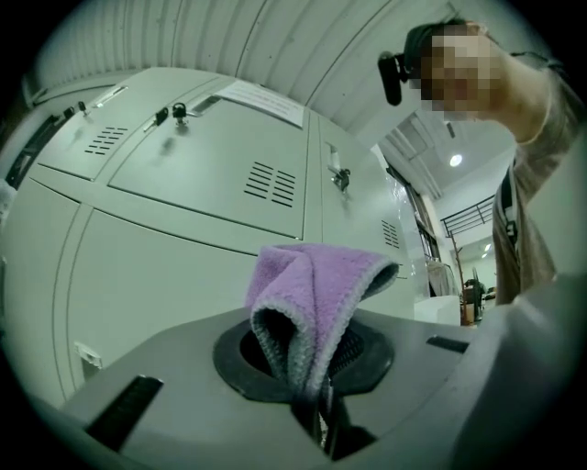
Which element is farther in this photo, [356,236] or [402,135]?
[402,135]

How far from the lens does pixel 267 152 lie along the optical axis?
0.200m

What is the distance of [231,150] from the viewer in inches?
6.73

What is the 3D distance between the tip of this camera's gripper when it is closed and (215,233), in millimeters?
106

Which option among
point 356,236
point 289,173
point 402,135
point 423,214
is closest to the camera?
point 289,173

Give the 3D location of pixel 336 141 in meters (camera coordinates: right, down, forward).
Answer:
(0.111, -0.254, 0.334)

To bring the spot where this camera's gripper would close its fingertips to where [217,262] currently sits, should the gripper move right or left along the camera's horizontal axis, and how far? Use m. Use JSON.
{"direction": "left", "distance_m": 0.084}

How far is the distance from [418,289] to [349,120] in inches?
59.21

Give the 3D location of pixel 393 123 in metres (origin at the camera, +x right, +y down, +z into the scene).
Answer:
(0.836, -0.943, 0.844)

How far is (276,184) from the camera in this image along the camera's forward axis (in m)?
0.187

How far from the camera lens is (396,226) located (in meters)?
0.331

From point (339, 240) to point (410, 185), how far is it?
521.0 cm

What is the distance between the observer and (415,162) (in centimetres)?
309.0

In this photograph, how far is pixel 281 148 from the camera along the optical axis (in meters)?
0.219

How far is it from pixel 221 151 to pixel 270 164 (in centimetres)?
7.2

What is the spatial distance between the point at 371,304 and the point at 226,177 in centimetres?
28.1

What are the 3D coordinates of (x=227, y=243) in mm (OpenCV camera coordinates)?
(-70, 10, 132)

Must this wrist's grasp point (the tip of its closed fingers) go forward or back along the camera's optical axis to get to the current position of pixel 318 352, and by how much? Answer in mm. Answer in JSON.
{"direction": "back", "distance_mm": 61}

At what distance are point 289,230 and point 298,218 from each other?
0.025 m

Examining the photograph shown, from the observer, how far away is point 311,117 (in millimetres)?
329

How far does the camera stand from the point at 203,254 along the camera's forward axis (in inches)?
4.63

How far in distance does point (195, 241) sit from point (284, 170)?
159 mm

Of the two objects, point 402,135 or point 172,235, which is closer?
point 172,235

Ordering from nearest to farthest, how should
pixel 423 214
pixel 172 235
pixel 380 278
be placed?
pixel 380 278 < pixel 172 235 < pixel 423 214

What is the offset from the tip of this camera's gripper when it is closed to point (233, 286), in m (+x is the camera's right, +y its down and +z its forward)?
(-0.068, -0.002, 0.011)

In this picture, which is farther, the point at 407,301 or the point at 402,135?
the point at 402,135

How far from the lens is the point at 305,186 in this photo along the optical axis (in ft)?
0.697
